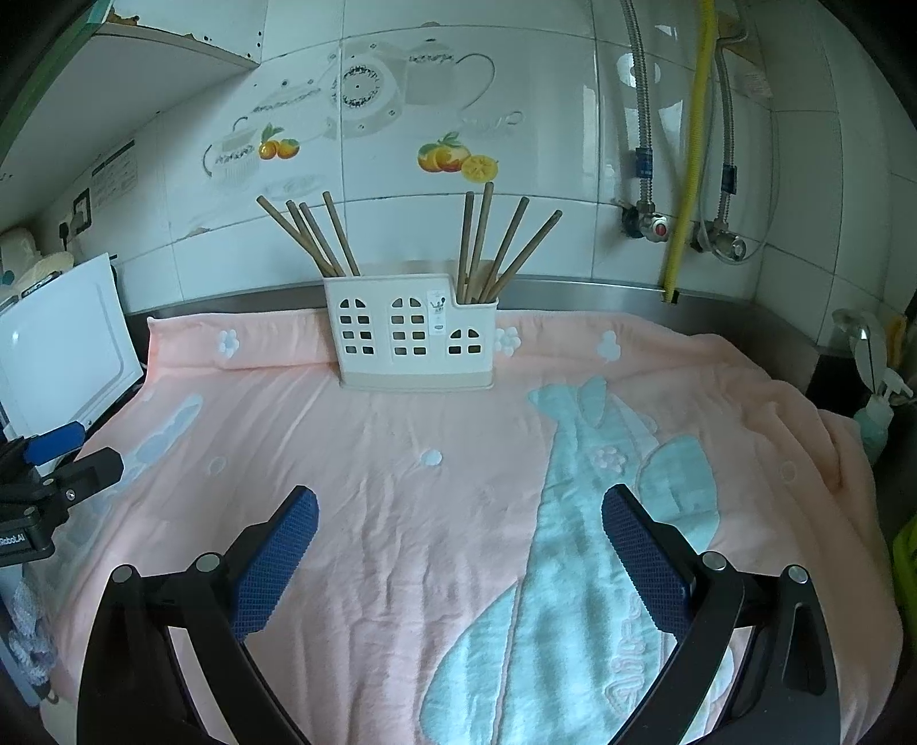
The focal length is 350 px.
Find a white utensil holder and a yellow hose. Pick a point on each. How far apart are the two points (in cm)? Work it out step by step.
White utensil holder: at (402, 332), depth ≈ 38.6 cm
Yellow hose: at (692, 164), depth ≈ 31.4 cm
Offset across the image ≈ 43.6 cm
Depth offset = 38.6 - 31.4 = 7.2 cm
Total distance = √(offset across the image² + depth offset²) = √(43.6² + 7.2²) = 44.2 cm
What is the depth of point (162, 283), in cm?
44.5
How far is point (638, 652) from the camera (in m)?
0.16
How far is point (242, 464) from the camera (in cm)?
30.9
